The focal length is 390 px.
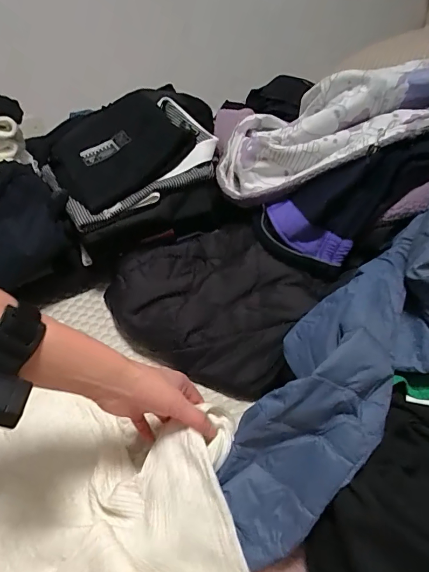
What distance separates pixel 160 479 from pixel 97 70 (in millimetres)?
553

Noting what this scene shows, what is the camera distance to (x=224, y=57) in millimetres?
1169

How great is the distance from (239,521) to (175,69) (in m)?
1.381

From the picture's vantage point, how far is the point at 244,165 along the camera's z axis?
0.618 metres

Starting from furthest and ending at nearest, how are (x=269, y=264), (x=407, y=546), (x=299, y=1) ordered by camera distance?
(x=299, y=1), (x=269, y=264), (x=407, y=546)

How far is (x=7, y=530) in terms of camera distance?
41.1 centimetres

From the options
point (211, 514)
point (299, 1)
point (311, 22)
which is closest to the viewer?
point (211, 514)

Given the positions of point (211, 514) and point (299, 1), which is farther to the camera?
point (299, 1)

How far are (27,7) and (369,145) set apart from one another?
48.1 cm

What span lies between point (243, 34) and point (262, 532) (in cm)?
109.0

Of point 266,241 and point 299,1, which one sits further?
point 299,1

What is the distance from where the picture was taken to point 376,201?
0.528 meters

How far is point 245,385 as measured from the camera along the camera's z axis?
50.8 cm

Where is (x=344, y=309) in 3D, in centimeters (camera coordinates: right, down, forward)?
(12.9, 2.4, 38.7)

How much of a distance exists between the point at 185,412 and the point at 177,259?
0.942ft

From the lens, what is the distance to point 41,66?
616 millimetres

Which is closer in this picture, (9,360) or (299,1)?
(9,360)

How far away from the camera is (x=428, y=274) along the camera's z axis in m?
0.417

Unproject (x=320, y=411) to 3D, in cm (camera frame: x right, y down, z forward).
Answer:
(9.5, 11.2, 34.4)

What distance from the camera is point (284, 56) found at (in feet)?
3.563

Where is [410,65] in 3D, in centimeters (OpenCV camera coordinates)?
(31.5, -35.3, 63.3)

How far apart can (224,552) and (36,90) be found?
735mm

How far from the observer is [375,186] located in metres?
0.530
